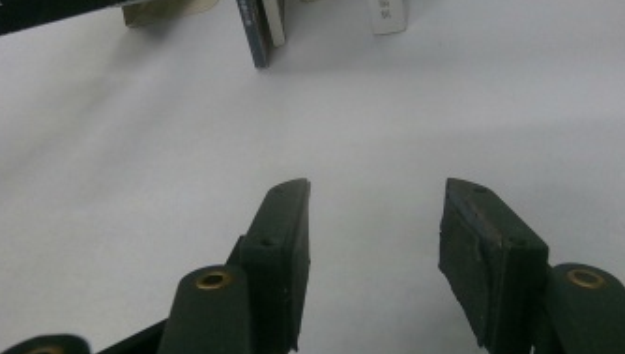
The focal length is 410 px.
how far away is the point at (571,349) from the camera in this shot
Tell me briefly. Seen from the camera, the point at (571,349) lies at a depth of 5.4 centimeters.
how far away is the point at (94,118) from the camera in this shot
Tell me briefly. Seen from the camera, the point at (94,118) lies at a depth of 27.4 centimeters.
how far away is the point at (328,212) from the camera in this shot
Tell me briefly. Seen from the camera, the point at (328,212) lies at a depth of 16.3 centimeters.
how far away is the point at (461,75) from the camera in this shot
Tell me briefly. Seen from the camera, the point at (461,75) lies at a depth of 17.6 centimeters.
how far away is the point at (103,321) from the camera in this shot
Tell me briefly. Seen from the camera, the point at (103,321) lies at a depth of 17.7 centimeters.
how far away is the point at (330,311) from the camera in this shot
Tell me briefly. Seen from the camera, the point at (330,311) lies at a depth of 14.0 centimeters.
